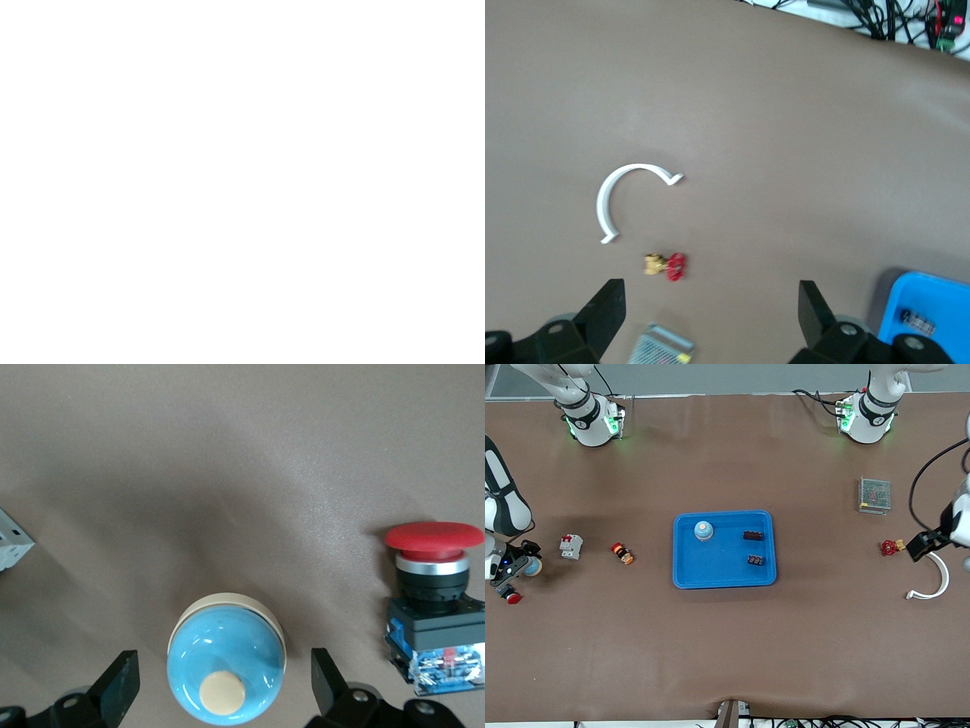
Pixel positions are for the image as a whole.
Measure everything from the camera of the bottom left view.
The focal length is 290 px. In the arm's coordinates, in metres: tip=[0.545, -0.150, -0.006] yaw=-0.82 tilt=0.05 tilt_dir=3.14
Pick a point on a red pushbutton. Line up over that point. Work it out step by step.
Red pushbutton: pixel (436, 595)
Spot straight below the gripper: (225, 654)
Offset right in the image ≈ 0.096 m
Offset up in the image ≈ 0.043 m
Image right, in the arm's axes = (cos(yaw), sin(yaw)) = (cos(-0.82), sin(-0.82)) = (0.682, -0.731)
Image up, in the arm's axes = (-sin(yaw), cos(yaw)) = (0.731, 0.682)
Move = offset right × image right + offset up × image up = 0.096 × (0.682, -0.731) + 0.043 × (0.731, 0.682) = (0.097, -0.041) m
New position = tip + move = (0.545, -0.150) + (0.097, -0.041) = (0.642, -0.191) m
Distance to move = √(0.097² + (-0.041)²) = 0.105 m
Lined up already (within 0.02 m)? 0.105 ≥ 0.02, so no
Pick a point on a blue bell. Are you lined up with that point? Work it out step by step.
Blue bell: pixel (225, 667)
Spot straight below the gripper: (225, 654)
Offset right in the image ≈ 0.004 m
Offset up in the image ≈ 0.013 m (measured in the arm's xy plane; from this camera angle, the point appears below the landing spot)
Image right, in the arm's axes = (cos(yaw), sin(yaw)) = (cos(-0.82), sin(-0.82)) = (0.682, -0.731)
Image up, in the arm's axes = (-sin(yaw), cos(yaw)) = (0.731, 0.682)
Move = offset right × image right + offset up × image up = 0.004 × (0.682, -0.731) + 0.013 × (0.731, 0.682) = (0.012, 0.006) m
New position = tip + move = (0.545, -0.150) + (0.012, 0.006) = (0.557, -0.144) m
Distance to move = √(0.012² + 0.006²) = 0.013 m
Lined up (within 0.02 m)? 0.013 < 0.02, so yes
